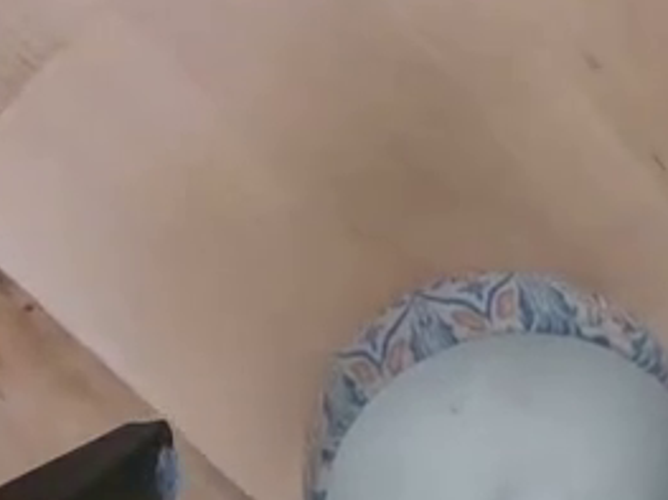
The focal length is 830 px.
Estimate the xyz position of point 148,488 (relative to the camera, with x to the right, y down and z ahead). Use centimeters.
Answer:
(-2.1, 2.8, 9.6)

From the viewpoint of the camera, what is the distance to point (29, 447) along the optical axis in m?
0.150

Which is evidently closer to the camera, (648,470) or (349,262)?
(648,470)

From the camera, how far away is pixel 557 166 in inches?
5.39

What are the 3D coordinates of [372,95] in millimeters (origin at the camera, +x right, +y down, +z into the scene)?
(7, -25, 136)

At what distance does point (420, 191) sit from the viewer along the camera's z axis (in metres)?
0.139

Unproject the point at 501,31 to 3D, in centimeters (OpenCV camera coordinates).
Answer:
(2.7, -3.5, 13.3)

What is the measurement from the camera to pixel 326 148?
138 mm

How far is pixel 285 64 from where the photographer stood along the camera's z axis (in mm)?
136

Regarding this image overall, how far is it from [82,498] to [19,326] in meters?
0.072

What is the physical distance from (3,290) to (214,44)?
55mm

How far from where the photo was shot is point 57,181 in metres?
0.141

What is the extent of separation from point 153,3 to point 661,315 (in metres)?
0.100

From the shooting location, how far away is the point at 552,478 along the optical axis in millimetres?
111

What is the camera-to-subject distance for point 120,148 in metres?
0.139

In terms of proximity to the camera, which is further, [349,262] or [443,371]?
[349,262]

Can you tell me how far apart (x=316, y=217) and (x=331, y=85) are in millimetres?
22

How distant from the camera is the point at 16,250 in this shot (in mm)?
143

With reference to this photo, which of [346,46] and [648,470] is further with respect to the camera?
[346,46]
